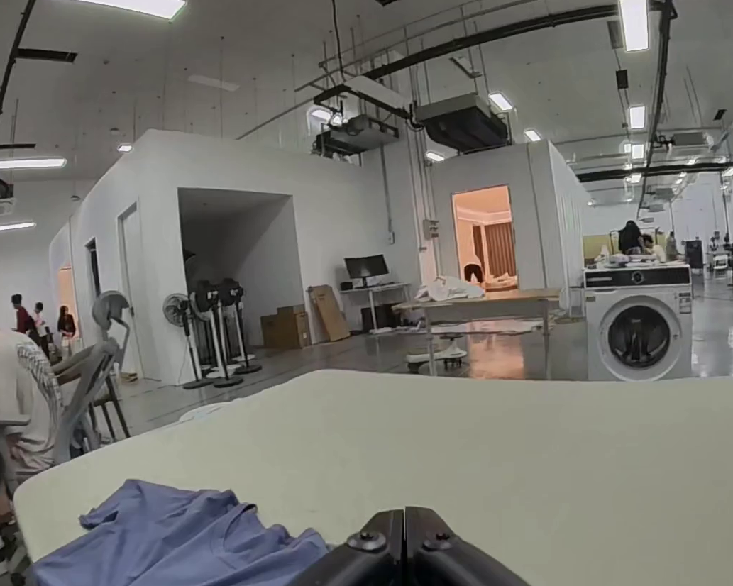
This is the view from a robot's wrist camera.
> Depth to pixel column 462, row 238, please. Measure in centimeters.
About 780.5 cm.
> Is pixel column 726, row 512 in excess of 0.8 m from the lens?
No.
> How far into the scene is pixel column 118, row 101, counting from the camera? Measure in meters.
About 7.068 m.
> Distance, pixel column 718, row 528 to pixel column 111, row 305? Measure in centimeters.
About 188.1 cm.
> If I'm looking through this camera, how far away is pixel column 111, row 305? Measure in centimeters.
About 144.6 cm.
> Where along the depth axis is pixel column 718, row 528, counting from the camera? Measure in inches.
About 12.0 in.
